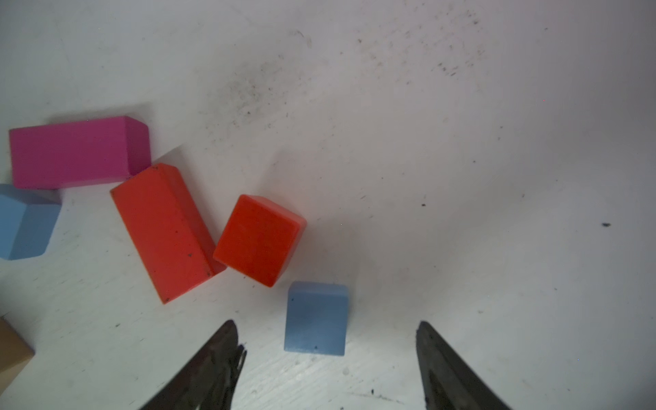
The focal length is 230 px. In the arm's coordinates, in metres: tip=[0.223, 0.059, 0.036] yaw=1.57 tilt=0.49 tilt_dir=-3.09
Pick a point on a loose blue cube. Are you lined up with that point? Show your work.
Loose blue cube: at (317, 317)
Where the gripper would land: (331, 314)
Offset right in the image ≈ -0.006 m
Offset up in the image ≈ -0.001 m
Image right, in the arm's axes = (cos(yaw), sin(yaw)) = (cos(1.57), sin(1.57)) = (0.001, 1.000)
Image up, in the arm's axes = (-sin(yaw), cos(yaw)) = (-1.000, 0.001)
Move = offset right × image right + offset up × image up = -0.006 × (0.001, 1.000) + (-0.001) × (-1.000, 0.001) = (0.001, -0.006) m
Goal = tip + move = (0.223, 0.059) + (0.001, -0.006) = (0.224, 0.053) m
Length of the move = √(0.001² + (-0.006)²) = 0.006 m
Lined up (within 0.02 m)? 0.006 < 0.02, so yes
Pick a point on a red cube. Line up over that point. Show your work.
Red cube: at (258, 239)
Where the gripper would land: (331, 314)
Offset right in the image ≈ -0.033 m
Offset up in the image ≈ 0.036 m
Image right, in the arm's axes = (cos(yaw), sin(yaw)) = (cos(1.57), sin(1.57)) = (0.001, 1.000)
Image up, in the arm's axes = (-sin(yaw), cos(yaw)) = (-1.000, 0.001)
Move = offset right × image right + offset up × image up = -0.033 × (0.001, 1.000) + 0.036 × (-1.000, 0.001) = (-0.036, -0.033) m
Goal = tip + move = (0.223, 0.059) + (-0.036, -0.033) = (0.187, 0.026) m
Length of the move = √((-0.036)² + (-0.033)²) = 0.049 m
Lined up already (within 0.02 m)? 0.049 ≥ 0.02, so no
